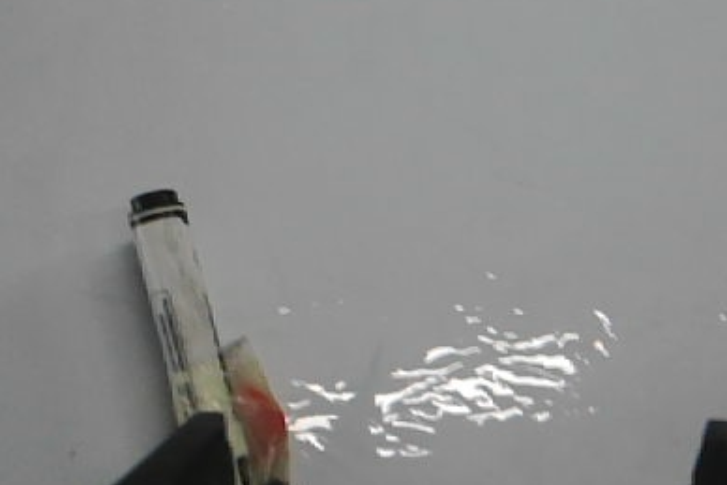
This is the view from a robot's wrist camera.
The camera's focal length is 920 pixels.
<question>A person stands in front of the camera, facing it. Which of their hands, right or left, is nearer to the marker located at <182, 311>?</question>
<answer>right</answer>
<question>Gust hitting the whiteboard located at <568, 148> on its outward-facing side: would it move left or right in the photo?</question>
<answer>left</answer>
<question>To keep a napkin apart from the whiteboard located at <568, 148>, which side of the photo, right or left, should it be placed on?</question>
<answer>left</answer>
